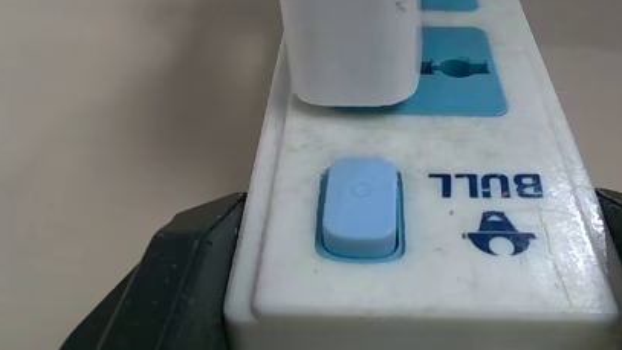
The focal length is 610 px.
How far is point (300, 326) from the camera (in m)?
0.081
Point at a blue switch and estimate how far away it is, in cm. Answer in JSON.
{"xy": [361, 223], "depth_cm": 8.7}
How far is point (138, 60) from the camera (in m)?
0.183
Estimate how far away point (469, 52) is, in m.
0.127
